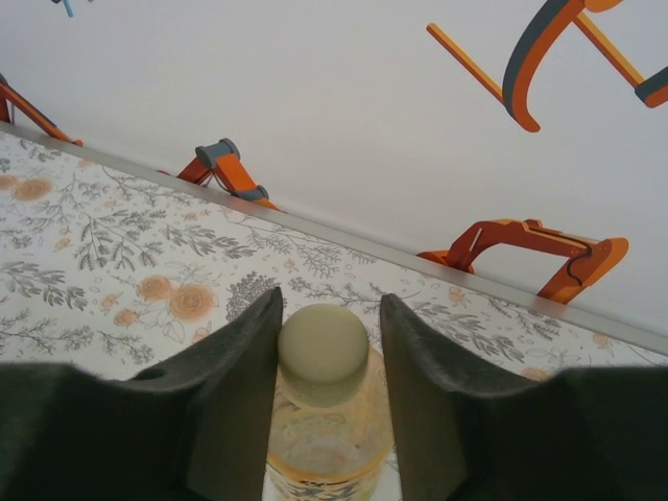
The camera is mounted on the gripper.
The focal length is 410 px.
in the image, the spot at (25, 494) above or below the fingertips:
below
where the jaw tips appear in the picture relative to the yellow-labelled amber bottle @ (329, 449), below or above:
above
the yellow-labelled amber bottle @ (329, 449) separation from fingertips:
5.2 cm
